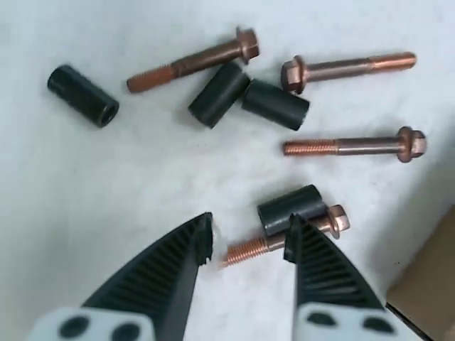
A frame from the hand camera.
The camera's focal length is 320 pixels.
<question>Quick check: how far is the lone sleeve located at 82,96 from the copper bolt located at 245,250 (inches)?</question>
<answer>Approximately 5 in</answer>
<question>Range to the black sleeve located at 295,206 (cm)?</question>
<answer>Approximately 17 cm</answer>
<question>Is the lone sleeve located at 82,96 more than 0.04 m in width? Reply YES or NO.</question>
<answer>NO</answer>
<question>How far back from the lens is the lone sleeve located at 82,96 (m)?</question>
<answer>Approximately 0.16 m</answer>
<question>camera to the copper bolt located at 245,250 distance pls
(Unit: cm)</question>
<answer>Approximately 18 cm</answer>
